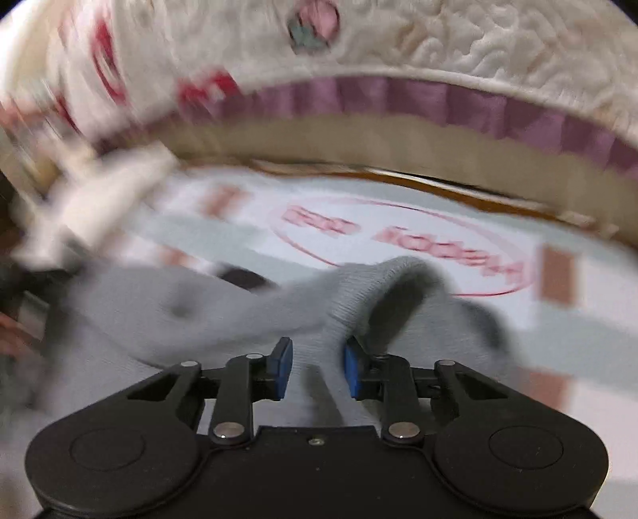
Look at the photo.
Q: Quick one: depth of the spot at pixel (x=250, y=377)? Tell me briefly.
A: The spot at pixel (x=250, y=377) sits about 8.2 centimetres away.
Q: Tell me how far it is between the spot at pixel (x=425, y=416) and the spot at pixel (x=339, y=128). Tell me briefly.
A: The distance is about 34.3 centimetres.
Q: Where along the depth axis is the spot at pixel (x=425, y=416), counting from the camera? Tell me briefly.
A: 5.8 centimetres from the camera.
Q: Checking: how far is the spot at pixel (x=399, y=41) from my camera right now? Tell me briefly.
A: It's 20.5 centimetres away.
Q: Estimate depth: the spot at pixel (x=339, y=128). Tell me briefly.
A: About 32.9 centimetres.
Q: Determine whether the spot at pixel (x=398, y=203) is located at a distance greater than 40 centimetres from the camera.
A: no
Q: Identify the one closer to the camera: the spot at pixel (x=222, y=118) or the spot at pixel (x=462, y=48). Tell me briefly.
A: The nearer one is the spot at pixel (x=462, y=48).
